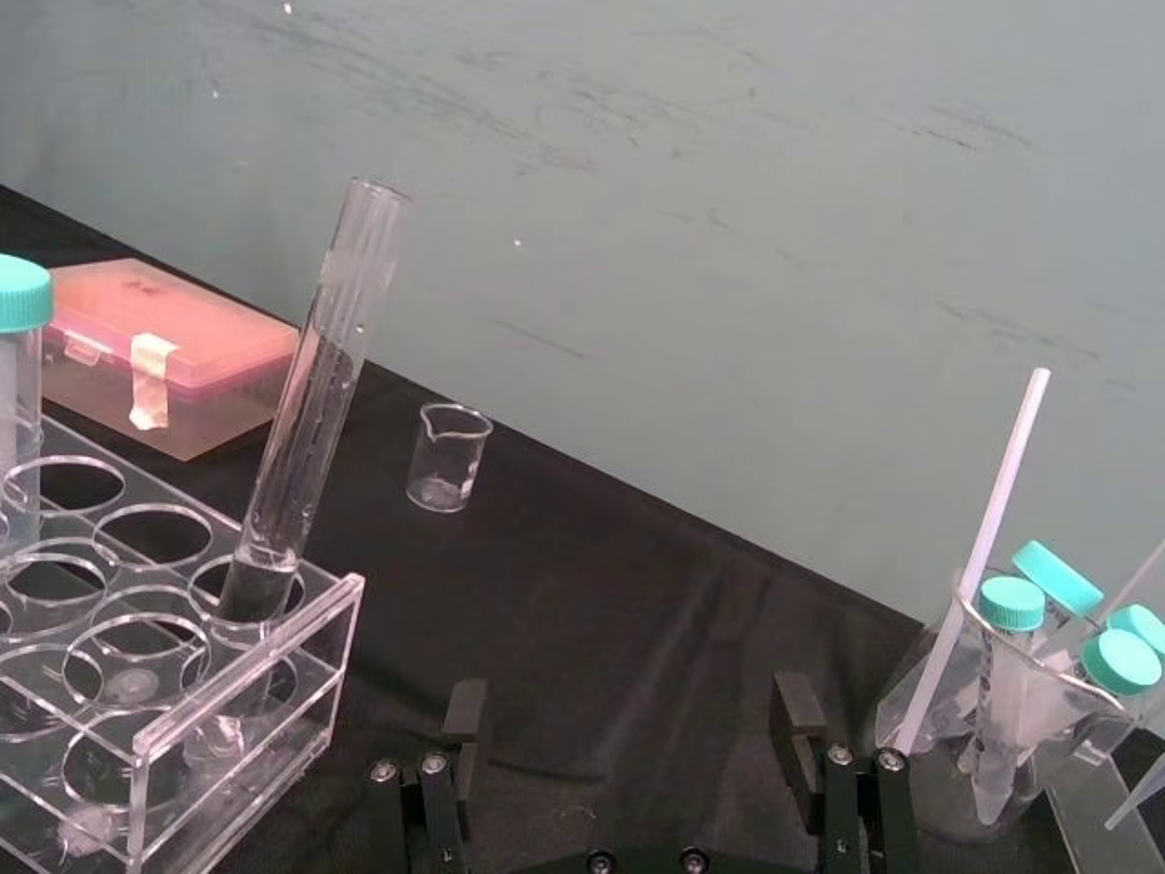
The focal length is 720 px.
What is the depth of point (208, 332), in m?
0.37
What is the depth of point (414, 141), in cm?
75.8
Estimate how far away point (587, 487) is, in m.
0.47
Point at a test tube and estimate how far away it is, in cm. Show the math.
Pixel: (361, 255)
Edge pixels: (243, 622), (385, 186)
Apparent size = √((385 - 243)² + (622 - 186)²) = 459 px
Physical size ≈ 13.0 cm
Distance = focal length × physical size / apparent size = 720 × 13.0 / 459 = 20.4 cm
